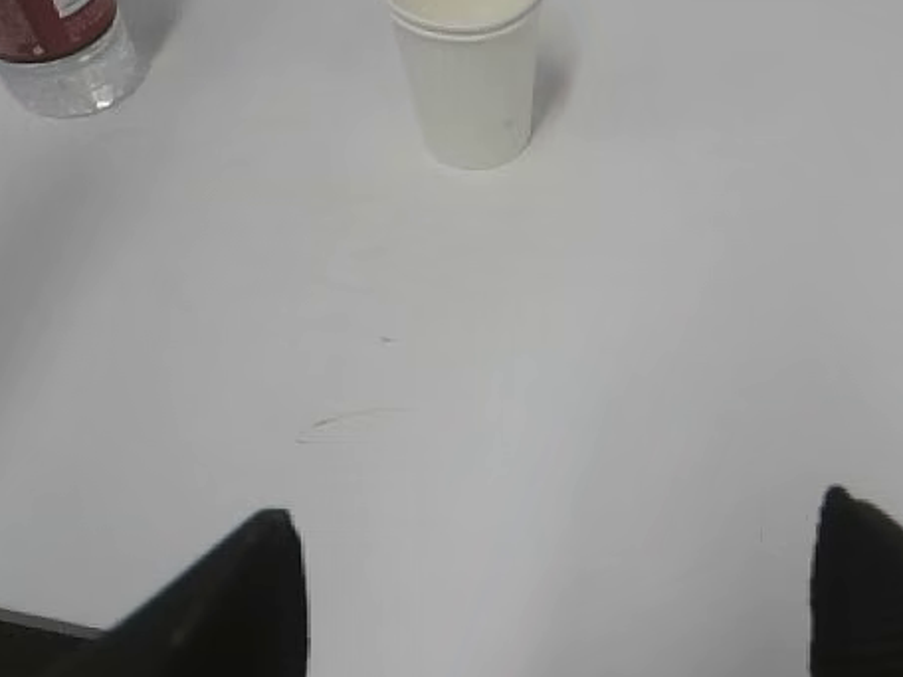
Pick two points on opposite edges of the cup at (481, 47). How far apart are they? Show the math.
Real size ~ 5.9 cm
Endpoints: (401, 47), (537, 47)
Size in the image = 537 - 401 = 136 px
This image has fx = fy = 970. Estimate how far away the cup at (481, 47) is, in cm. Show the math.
Distance = focal length * real size / size in the image = 970 * 5.9 / 136 = 42.1 cm
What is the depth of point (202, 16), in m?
0.53
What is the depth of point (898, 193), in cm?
47.0
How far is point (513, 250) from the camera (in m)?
0.45
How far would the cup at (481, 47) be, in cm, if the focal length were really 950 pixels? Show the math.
Distance = focal length * real size / size in the image = 950 * 5.9 / 136 = 41.2 cm
